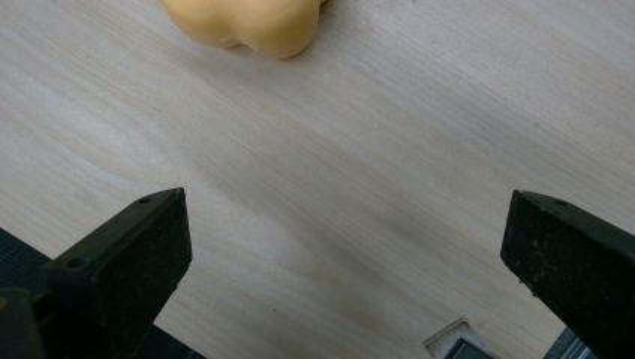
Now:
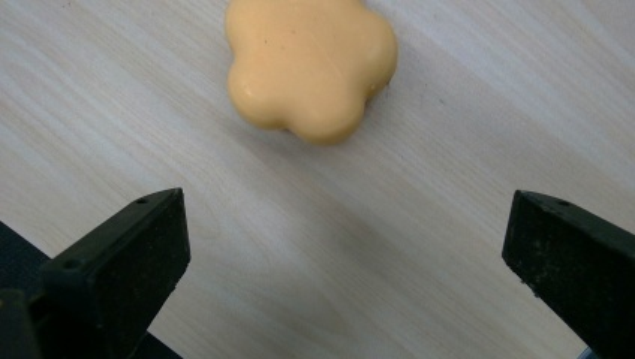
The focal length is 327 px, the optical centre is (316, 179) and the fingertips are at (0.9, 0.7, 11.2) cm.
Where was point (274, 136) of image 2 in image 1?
[229, 61]
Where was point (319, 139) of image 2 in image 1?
[268, 35]
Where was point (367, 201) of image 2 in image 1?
[341, 123]
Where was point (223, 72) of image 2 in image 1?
out of view
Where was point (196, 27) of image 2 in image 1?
out of view
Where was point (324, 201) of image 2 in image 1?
[292, 129]
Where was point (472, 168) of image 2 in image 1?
[456, 73]
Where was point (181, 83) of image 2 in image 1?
[120, 12]
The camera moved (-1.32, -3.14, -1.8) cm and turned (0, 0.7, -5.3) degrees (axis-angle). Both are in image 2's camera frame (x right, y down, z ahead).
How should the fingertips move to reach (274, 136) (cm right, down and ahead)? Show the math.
In image 1: (229, 61)
Lens distortion: small
Corrected for the turn = (229, 61) rotated by (0, -0.7, 5.3) degrees = (236, 53)
Parallax in y = 53 - 136 = -83 px
Pixels from centre = 53 - 179 = -126 px
Depth = (focal length × move down - pixels from centre × move ahead) / parallax = (327 × (-3.14) - (-126) × (-1.8)) / (-83) = (-1026.78 - 226.8) / (-83) = -1253.58 / (-83) = 15.1 cm
Right of the camera = (x - centre x) × depth / focal length = (274 - 316) × 15.1 / 327 = -1.9 cm
Down from the camera = (y - centre y) × depth / focal length = (136 - 179) × 15.1 / 327 = -2.0 cm
Offset = (right, down, depth) - fingertips = (-1.9, -2.0, 15.1) - (0.9, 0.7, 11.2) = (-2.8, -2.7, 3.9) cm
Would the fingertips close on that exact spot? no
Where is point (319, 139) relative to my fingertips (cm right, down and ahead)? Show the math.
In image 1: (268, 35)
Lens distortion: small
Corrected for the turn = (268, 35) rotated by (0, -0.7, 5.3) degrees = (277, 31)
Parallax in y = 31 - 139 = -108 px
Pixels from centre = 31 - 179 = -148 px
Depth = (focal length × move down - pixels from centre × move ahead) / parallax = (327 × (-3.14) - (-148) × (-1.8)) / (-108) = (-1026.78 - 266.4) / (-108) = -1293.18 / (-108) = 12.0 cm
Right of the camera = (x - centre x) × depth / focal length = (319 - 316) × 12.0 / 327 = 0.1 cm
Down from the camera = (y - centre y) × depth / focal length = (139 - 179) × 12.0 / 327 = -1.5 cm
Offset = (right, down, depth) - fingertips = (0.1, -1.5, 12.0) - (0.9, 0.7, 11.2) = (-0.8, -2.2, 0.8) cm
Would the fingertips close on that exact spot? maybe
